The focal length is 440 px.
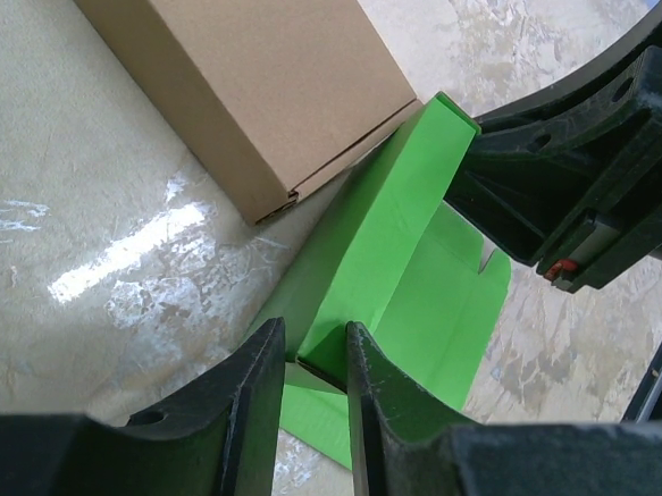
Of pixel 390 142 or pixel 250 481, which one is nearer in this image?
pixel 250 481

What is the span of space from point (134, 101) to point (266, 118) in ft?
0.234

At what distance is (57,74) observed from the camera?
0.620 feet

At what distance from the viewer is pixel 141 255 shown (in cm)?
19.4

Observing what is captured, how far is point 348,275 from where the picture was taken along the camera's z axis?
15.3 cm

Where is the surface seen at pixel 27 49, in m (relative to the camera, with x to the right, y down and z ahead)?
(-0.126, -0.082, 0.185)

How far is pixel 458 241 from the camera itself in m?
0.275

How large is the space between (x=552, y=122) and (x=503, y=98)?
192mm

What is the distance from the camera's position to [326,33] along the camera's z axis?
0.196m

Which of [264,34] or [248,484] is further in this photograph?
[264,34]

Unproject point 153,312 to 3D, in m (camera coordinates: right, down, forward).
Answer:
(-0.077, 0.028, 0.193)

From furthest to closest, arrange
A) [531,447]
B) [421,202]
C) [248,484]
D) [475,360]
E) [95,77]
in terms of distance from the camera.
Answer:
[475,360], [95,77], [421,202], [248,484], [531,447]

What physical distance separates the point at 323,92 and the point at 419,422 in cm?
15.5

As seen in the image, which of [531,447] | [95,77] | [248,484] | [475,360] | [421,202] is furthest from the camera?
[475,360]

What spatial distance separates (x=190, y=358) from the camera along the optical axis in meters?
0.197

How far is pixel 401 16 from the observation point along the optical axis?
0.293 metres

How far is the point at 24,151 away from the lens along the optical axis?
0.179m

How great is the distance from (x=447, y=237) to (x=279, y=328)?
0.167 meters

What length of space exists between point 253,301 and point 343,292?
0.078m

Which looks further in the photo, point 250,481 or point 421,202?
point 421,202

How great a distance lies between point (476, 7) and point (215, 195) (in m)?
0.257

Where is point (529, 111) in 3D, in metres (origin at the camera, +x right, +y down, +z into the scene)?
(0.080, -0.055, 0.176)

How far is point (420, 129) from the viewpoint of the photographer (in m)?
0.179
